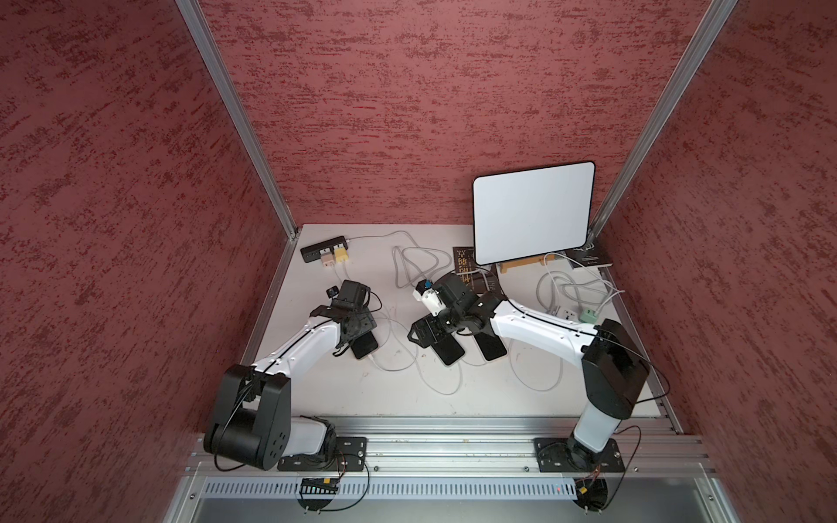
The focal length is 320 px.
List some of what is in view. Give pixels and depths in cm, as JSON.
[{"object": "aluminium front rail", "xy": [409, 447], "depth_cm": 76.4}, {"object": "small black booklet", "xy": [593, 255], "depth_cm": 115.1}, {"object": "wooden panel stand", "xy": [541, 259], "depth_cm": 107.7}, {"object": "black power strip", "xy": [311, 253], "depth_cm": 111.8}]
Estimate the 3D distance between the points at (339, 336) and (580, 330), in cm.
43.9
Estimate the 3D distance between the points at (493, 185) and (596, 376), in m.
0.626
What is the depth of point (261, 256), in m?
1.064
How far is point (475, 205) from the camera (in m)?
0.975
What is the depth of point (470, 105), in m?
0.894
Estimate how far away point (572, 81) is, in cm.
84.6
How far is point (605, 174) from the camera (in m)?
1.081
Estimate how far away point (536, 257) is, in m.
1.082
